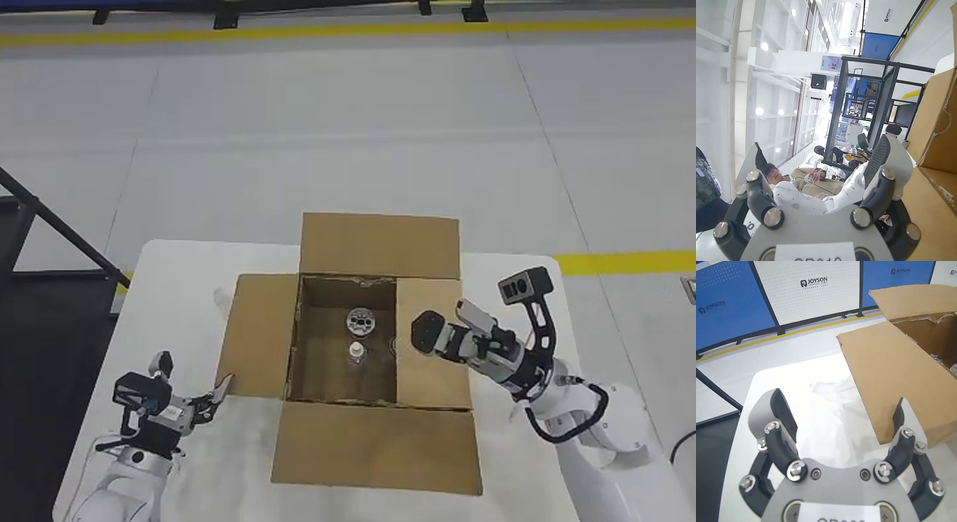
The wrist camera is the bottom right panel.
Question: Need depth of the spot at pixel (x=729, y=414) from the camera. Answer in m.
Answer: 0.614 m

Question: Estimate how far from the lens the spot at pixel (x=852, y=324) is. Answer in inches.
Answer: 76.1 in

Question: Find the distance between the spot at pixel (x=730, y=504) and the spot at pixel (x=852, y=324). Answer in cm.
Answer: 226.4 cm

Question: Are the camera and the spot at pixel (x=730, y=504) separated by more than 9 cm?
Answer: yes

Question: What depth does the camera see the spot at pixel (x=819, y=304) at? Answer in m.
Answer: 1.906 m

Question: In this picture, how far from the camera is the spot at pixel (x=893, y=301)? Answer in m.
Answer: 0.260 m

